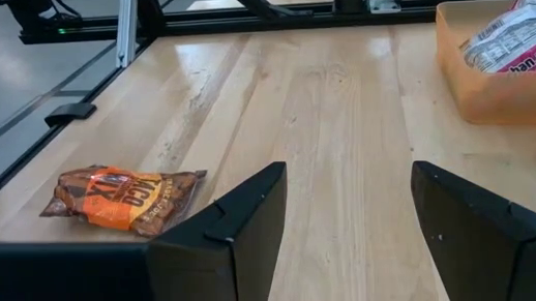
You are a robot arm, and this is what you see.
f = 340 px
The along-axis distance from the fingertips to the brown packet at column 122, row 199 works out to 147 mm.
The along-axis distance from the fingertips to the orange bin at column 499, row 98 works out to 215 mm.
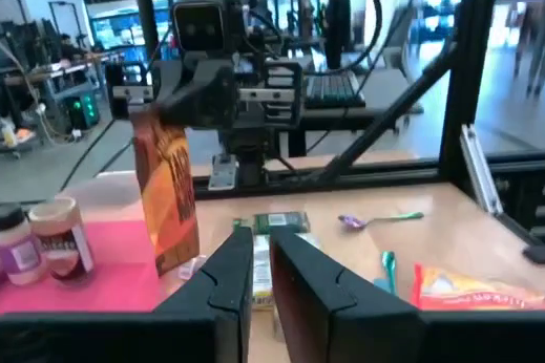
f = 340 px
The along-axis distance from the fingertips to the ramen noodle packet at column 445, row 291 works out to 187 mm.
